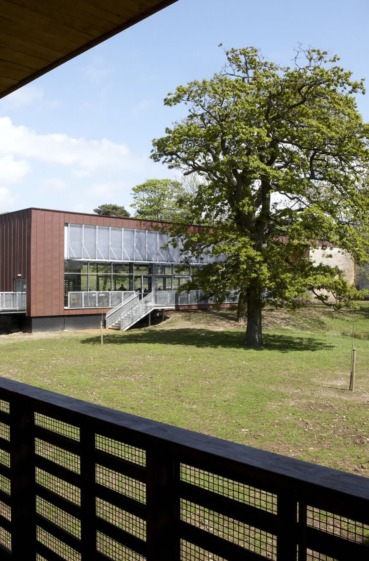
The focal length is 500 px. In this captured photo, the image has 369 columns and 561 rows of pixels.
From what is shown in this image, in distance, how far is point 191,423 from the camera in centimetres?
709

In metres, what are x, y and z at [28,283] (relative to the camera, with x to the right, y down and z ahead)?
(-5.80, 0.10, 18.63)

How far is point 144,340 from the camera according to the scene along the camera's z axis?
1647cm

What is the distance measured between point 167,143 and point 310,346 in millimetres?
7861

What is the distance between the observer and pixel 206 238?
1572 cm

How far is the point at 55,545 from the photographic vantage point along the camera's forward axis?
2.37m

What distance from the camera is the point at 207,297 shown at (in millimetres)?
15497

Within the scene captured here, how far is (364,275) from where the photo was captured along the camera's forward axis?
83.0 feet

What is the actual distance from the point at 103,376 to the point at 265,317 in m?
14.4

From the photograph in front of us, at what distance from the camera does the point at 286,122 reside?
15209 mm

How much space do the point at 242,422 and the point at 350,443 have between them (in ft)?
4.99

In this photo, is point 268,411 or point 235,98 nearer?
point 268,411

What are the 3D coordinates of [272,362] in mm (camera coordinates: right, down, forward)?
(2215, 2074, 12620)

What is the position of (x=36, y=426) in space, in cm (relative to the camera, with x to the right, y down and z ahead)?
(-59, 59, 201)

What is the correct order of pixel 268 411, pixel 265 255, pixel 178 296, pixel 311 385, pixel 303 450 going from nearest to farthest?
pixel 303 450 < pixel 268 411 < pixel 311 385 < pixel 265 255 < pixel 178 296

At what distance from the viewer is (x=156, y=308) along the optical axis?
2183 centimetres

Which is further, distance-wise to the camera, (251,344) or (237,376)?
(251,344)

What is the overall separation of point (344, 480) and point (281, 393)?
8513 millimetres

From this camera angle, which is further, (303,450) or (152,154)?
(152,154)

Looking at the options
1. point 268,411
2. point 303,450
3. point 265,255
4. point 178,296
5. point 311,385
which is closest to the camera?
point 303,450

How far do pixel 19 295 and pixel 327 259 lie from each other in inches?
843

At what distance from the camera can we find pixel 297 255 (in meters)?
15.4

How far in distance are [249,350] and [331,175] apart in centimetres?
573
